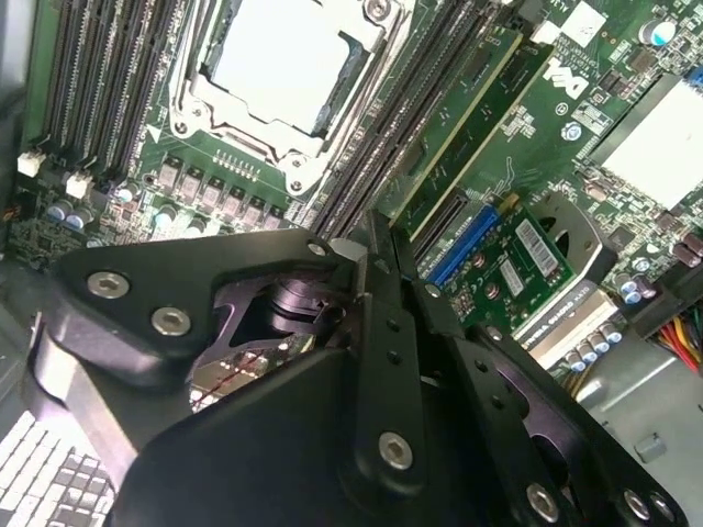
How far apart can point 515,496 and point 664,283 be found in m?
0.21

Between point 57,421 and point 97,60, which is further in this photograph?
point 97,60

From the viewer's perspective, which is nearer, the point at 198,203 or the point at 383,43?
the point at 383,43

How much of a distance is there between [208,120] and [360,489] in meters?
0.17

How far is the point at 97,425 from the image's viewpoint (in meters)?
0.07

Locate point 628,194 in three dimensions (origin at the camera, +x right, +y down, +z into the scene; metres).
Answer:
(0.133, -0.031, 0.205)

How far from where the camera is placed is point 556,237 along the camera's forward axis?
165mm

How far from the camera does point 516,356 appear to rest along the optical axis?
118 millimetres

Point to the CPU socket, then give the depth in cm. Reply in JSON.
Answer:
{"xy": [280, 60], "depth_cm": 16.8}

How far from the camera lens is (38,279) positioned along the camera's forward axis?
232 millimetres

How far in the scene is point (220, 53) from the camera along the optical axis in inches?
6.61

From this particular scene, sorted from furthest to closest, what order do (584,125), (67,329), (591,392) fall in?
1. (591,392)
2. (584,125)
3. (67,329)

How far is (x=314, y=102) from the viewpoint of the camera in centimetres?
17.8

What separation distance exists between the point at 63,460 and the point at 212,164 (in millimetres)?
328

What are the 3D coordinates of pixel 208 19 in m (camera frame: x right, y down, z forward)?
(-0.054, -0.091, 0.163)

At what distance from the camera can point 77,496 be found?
0.39 meters

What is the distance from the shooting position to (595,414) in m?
0.25

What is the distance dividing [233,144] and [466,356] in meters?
0.14
